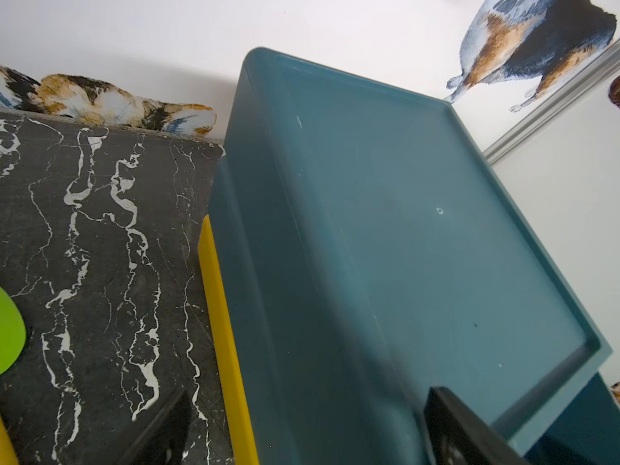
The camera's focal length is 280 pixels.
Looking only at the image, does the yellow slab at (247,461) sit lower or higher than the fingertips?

lower

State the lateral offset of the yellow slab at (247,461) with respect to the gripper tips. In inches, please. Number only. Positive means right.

-2

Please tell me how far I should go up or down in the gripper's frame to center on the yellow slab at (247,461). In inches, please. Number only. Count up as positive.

-5

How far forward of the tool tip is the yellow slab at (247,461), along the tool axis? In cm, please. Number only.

5

